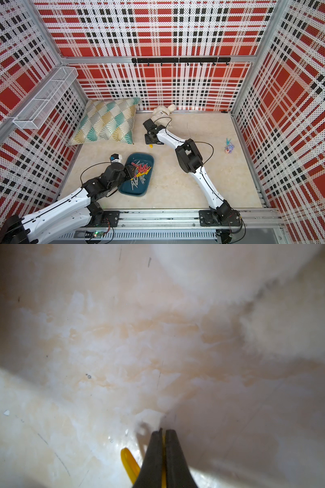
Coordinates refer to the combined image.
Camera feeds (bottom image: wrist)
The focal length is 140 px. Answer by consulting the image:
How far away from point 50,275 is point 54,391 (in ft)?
0.31

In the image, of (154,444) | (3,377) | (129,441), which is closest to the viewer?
(154,444)

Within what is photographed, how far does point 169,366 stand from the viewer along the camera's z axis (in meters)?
0.10

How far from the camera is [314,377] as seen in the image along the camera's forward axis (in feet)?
0.26

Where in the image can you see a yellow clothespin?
(129, 459)

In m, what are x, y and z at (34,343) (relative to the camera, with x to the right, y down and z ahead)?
(-0.115, -0.019, 0.121)

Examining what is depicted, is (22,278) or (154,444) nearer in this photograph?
(154,444)

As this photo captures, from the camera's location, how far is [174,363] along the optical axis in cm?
9.7

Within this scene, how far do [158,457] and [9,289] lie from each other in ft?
0.61

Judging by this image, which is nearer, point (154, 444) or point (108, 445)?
point (154, 444)

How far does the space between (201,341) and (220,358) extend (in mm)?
16

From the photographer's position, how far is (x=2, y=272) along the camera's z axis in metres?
0.13

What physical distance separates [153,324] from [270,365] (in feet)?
0.26

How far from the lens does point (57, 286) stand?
0.376ft

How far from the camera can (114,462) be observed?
10.8 centimetres

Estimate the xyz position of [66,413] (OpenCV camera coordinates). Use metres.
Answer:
(-0.082, 0.038, 0.116)

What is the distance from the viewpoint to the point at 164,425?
0.10 meters

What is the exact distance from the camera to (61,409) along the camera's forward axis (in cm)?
11.7
